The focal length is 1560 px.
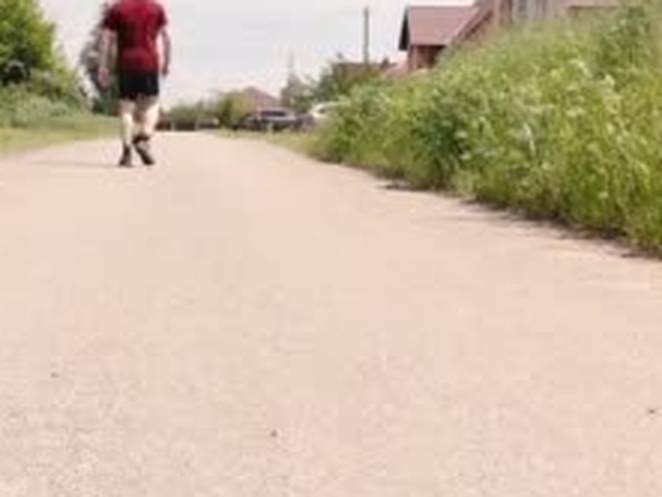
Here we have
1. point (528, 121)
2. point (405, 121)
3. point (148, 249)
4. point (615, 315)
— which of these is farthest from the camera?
point (405, 121)

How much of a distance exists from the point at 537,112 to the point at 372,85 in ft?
53.8

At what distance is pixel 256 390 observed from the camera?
457 centimetres

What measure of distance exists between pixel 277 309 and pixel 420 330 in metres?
0.69

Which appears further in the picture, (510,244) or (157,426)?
(510,244)

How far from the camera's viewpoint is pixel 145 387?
4.57 metres

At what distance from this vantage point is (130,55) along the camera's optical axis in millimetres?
17001

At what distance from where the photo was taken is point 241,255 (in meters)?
8.20

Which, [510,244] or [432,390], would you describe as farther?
[510,244]

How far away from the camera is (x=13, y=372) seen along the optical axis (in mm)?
4719

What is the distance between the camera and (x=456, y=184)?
16.1 m

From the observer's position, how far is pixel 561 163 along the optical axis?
11873 millimetres

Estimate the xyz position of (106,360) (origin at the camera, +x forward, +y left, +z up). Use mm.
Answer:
(4968, 720, -360)

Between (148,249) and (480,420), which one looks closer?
(480,420)

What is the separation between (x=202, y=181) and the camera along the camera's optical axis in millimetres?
16441

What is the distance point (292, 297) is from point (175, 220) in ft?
13.4

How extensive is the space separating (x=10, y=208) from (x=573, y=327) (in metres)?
6.35

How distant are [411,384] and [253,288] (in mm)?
2181

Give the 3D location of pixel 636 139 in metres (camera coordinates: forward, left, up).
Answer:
(10.48, -2.00, 0.72)

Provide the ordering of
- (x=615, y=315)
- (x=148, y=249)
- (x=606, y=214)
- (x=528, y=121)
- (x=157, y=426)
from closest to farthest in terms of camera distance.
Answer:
(x=157, y=426)
(x=615, y=315)
(x=148, y=249)
(x=606, y=214)
(x=528, y=121)

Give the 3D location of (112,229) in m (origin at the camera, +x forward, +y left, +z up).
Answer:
(9.65, 1.36, 0.12)

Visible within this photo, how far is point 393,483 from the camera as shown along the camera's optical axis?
3.58 metres

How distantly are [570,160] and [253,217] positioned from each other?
240cm
